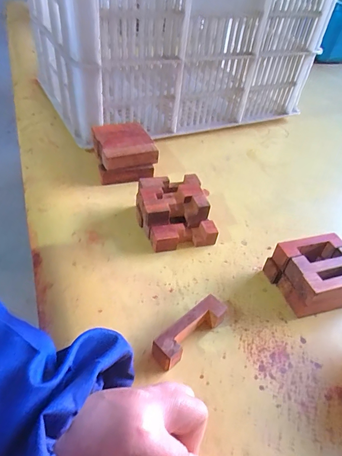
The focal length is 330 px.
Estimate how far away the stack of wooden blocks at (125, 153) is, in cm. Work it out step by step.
Edge pixels: (95, 152), (158, 152)
Physical size ≈ 9.4 cm
Size in the image = 158 − 95 = 63 px
Distance = focal length × physical size / size in the image = 330 × 9.4 / 63 = 49.2 cm
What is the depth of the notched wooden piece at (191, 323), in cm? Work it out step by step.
Edge pixels: (155, 361), (219, 300)
Physical size ≈ 8.0 cm
Size in the image = √((219 − 155)² + (361 − 300)²) = 88 px
Distance = focal length × physical size / size in the image = 330 × 8.0 / 88 = 30.0 cm
